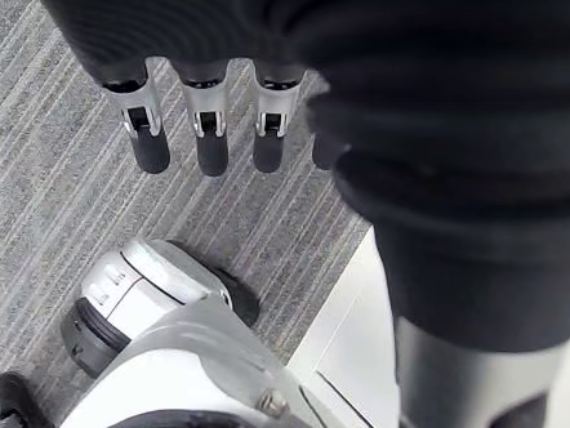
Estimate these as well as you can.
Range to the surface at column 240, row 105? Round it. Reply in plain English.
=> It's 55 centimetres away.
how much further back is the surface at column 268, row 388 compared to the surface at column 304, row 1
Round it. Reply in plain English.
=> Around 8 centimetres deeper.
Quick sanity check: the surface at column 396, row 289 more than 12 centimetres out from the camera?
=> no
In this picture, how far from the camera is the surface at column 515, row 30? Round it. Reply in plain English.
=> 5 centimetres, roughly.
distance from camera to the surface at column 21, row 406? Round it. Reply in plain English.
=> The camera is 51 centimetres from the surface at column 21, row 406.
